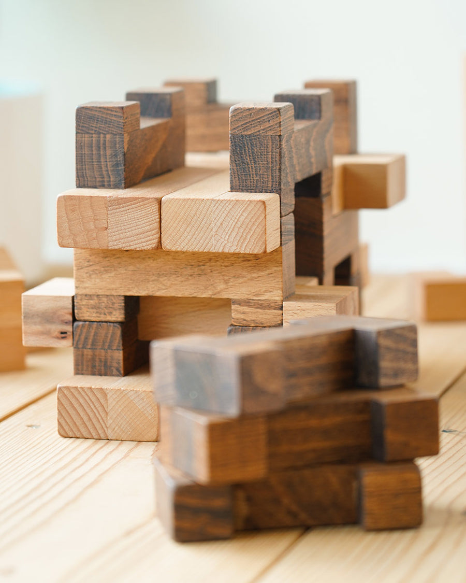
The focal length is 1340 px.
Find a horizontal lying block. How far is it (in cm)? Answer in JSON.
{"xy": [301, 435], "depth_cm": 37.2}
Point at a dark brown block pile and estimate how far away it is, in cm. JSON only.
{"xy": [290, 428], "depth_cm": 37.1}
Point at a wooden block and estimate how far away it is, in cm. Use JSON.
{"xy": [181, 273], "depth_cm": 44.6}
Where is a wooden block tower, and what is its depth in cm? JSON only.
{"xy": [186, 238], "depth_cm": 42.9}
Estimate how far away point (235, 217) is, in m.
0.424
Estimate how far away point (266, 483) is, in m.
0.373
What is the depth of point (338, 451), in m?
0.378
